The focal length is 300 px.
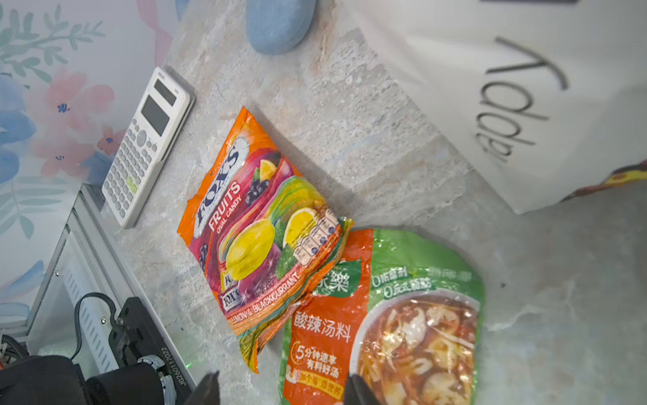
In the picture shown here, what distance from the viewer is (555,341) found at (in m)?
0.162

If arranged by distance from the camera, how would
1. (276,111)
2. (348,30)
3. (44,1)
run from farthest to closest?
(44,1)
(276,111)
(348,30)

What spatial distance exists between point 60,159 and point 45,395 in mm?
321

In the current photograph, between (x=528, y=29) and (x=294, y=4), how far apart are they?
0.197m

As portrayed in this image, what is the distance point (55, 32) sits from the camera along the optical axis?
315 millimetres

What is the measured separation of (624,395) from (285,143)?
0.238 meters

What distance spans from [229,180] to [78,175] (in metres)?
0.330

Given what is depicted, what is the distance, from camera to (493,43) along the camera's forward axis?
0.283 feet

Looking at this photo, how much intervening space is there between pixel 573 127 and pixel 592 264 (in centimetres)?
10.0

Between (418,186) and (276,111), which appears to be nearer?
(418,186)

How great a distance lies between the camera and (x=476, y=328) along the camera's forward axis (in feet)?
0.551

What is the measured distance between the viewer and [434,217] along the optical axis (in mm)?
196

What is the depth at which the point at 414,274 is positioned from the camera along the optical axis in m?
0.189

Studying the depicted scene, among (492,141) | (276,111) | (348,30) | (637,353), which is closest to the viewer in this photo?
(492,141)

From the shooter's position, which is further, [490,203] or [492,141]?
[490,203]

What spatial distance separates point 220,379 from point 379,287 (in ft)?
0.550

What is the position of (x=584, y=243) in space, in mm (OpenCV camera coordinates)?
(127, 20, 164)

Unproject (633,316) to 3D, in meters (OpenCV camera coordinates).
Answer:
(0.140, 0.050, 0.153)

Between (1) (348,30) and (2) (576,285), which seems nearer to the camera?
(2) (576,285)

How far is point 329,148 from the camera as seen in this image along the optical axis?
0.235 metres

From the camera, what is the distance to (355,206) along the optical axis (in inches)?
8.64

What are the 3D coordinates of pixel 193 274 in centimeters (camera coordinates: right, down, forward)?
(-13.1, 6.8, 28.2)

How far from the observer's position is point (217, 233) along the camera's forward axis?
0.777 feet
